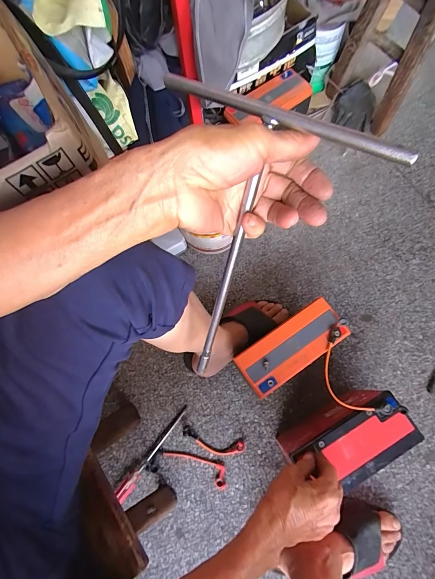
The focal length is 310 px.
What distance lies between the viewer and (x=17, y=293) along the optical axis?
0.21 metres

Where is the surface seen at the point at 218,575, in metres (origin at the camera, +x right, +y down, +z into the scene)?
(0.001, 0.276, 0.294)

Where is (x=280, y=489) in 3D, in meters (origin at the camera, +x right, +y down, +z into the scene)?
(0.073, 0.230, 0.351)

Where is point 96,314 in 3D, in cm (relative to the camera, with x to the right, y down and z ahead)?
(-9.5, 2.0, 24.0)

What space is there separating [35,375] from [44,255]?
121mm

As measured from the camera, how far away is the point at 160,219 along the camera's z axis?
0.650ft

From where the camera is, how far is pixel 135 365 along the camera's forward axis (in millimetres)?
654

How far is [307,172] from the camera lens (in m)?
0.23

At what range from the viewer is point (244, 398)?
2.049 ft

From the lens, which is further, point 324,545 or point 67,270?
point 324,545

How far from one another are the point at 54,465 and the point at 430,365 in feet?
2.24

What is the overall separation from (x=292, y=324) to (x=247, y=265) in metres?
0.24

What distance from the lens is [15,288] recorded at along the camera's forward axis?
20.7 cm

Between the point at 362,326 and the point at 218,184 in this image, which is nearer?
the point at 218,184

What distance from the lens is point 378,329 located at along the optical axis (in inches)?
25.81

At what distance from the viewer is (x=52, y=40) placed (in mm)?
386

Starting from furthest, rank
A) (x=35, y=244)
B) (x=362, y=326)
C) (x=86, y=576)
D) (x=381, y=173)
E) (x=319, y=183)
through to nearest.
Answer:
1. (x=381, y=173)
2. (x=362, y=326)
3. (x=86, y=576)
4. (x=319, y=183)
5. (x=35, y=244)

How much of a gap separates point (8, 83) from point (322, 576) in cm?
75.1

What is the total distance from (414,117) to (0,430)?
109.3 cm

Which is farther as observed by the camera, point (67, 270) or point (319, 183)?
point (319, 183)

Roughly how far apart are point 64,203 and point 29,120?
266 millimetres

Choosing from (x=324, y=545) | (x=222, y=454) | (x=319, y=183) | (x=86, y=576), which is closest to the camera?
(x=319, y=183)

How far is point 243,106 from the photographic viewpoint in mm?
214
